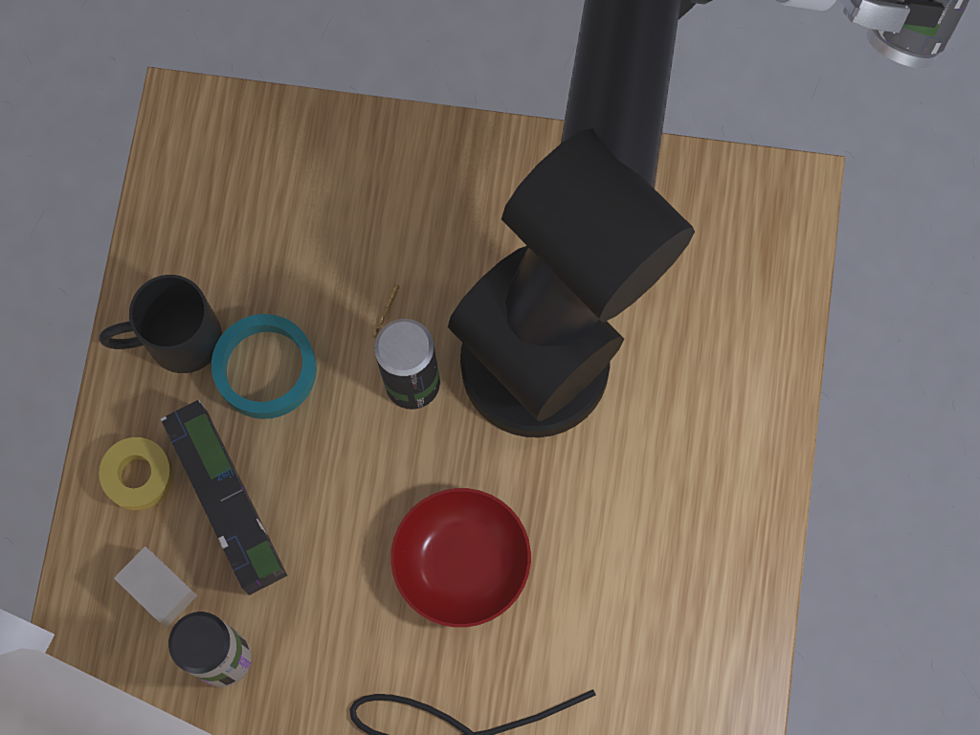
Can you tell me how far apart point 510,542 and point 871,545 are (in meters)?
1.106

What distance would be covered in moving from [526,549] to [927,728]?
1140mm

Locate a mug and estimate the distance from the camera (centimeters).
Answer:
(169, 324), 176.1 centimeters

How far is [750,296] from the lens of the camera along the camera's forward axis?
1762mm

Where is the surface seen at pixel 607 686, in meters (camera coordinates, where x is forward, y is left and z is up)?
(1.667, -0.108, -0.293)

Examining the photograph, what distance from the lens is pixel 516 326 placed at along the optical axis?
1.579 meters

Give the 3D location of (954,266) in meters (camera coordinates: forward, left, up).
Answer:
(2.759, -0.706, 0.153)

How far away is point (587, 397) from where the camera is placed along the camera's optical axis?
170.2cm

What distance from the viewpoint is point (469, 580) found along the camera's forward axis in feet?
5.548

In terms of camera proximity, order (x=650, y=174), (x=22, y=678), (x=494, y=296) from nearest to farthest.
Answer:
(x=22, y=678)
(x=650, y=174)
(x=494, y=296)

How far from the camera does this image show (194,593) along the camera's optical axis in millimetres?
1683

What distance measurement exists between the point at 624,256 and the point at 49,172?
5.300 feet

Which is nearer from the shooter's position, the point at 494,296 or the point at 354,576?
the point at 494,296

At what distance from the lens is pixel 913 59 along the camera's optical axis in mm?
1739

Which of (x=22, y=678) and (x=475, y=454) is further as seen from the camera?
(x=475, y=454)

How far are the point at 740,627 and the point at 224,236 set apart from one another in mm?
625

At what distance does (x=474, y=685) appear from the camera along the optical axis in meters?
1.670

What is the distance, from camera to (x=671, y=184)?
1.793 metres
